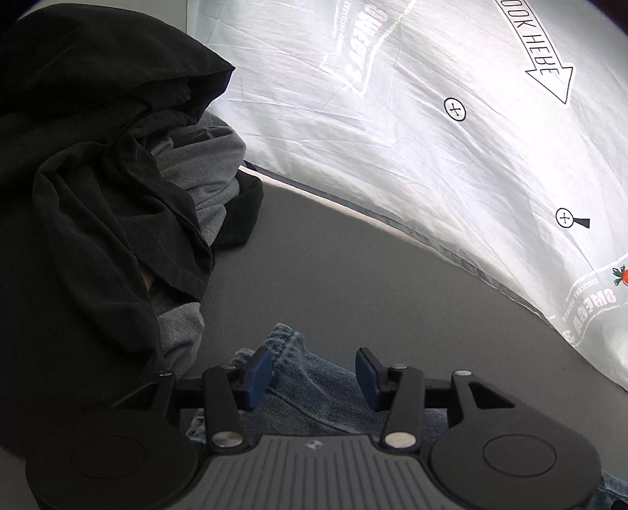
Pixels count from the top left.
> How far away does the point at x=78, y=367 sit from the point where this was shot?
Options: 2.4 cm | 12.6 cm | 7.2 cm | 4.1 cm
12.6 cm
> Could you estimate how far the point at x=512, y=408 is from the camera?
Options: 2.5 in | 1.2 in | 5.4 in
2.5 in
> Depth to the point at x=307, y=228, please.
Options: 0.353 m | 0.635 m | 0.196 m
0.353 m
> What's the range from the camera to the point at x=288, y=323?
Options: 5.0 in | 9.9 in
9.9 in
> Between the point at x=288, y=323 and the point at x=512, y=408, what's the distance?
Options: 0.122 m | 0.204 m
0.204 m
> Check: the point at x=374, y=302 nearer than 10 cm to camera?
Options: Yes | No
No
